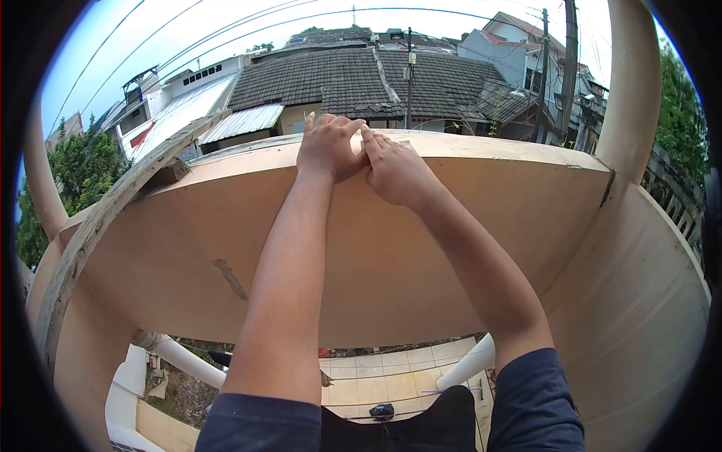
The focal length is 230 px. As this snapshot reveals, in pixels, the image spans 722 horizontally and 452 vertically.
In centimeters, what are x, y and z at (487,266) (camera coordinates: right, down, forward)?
(14.5, 4.8, 25.0)

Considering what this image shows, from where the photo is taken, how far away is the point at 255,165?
0.382 m

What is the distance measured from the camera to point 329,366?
305.3cm

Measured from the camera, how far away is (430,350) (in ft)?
10.671

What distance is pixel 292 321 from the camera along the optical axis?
17.4 centimetres

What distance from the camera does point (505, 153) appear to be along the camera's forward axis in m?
0.420

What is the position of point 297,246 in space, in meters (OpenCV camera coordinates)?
(-0.073, 0.021, 0.230)

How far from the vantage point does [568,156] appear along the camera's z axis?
1.585 ft

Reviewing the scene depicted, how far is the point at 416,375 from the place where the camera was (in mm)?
2767

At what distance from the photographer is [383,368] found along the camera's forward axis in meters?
3.089

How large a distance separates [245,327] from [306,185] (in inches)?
8.07

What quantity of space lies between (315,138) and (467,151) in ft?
0.957

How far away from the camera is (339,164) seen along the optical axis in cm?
34.6

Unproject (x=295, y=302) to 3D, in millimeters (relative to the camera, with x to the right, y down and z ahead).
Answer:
(-63, 65, 183)

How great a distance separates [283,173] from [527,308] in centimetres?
43.6
